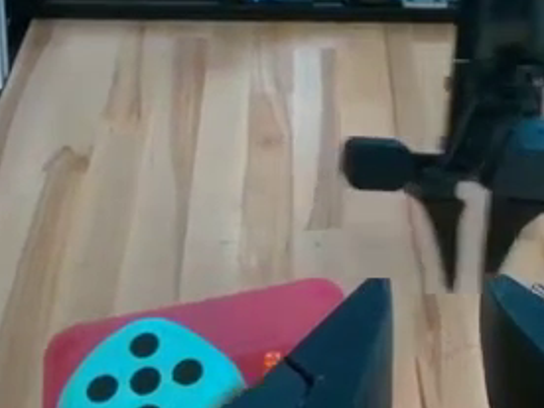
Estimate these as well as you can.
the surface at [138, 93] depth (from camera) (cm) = 65.2
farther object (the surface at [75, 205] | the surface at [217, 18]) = surface at [217, 18]
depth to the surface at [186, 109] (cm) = 63.6
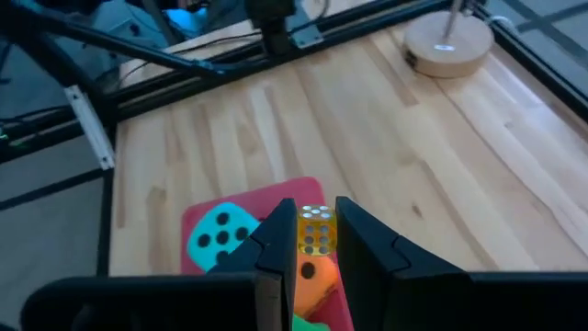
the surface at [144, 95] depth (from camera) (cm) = 61.8
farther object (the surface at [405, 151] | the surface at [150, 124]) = surface at [150, 124]
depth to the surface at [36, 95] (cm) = 225.5
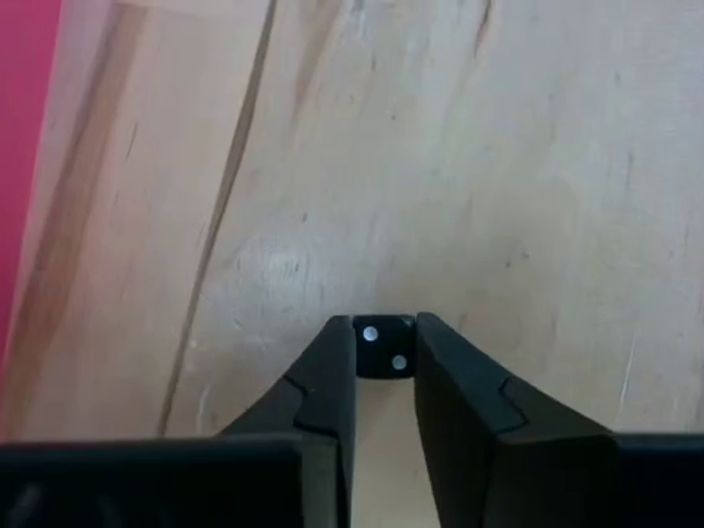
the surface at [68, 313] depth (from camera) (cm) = 12.0
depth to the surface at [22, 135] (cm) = 12.5
